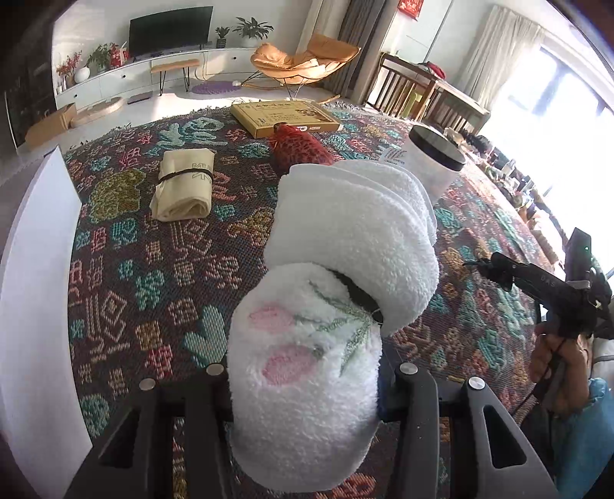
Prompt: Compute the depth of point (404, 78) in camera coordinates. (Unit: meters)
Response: Estimated at 1.598 m.

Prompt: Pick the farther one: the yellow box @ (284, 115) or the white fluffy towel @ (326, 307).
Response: Farther: the yellow box

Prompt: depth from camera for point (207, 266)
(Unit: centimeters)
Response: It's 20.8 cm away.

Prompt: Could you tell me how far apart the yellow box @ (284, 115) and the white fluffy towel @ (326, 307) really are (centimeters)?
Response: About 42.0 cm.

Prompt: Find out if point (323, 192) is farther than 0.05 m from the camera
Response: Yep

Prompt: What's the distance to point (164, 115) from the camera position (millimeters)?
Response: That's 1266 mm.

